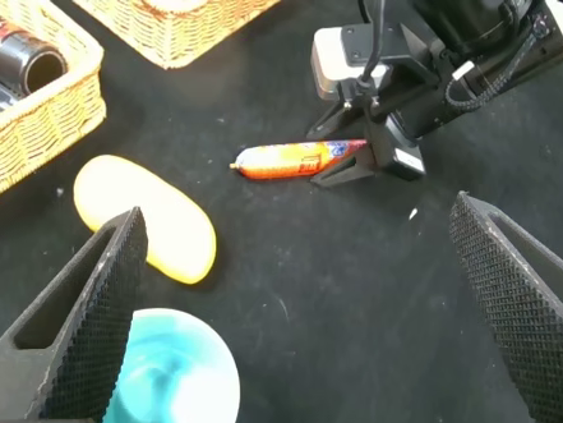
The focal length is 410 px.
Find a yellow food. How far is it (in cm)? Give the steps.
Position in the image: (115, 184)
Endpoints: (78, 175), (213, 256)
Apparent size = sqrt((213 - 78)^2 + (256 - 175)^2) = 157 px
Real size ≈ 11.2 cm
Depth = focal length * real size / apparent size = 410 * 11.2 / 157 = 29.2 cm
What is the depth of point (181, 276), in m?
0.292
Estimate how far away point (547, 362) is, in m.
0.084
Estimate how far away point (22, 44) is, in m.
0.312
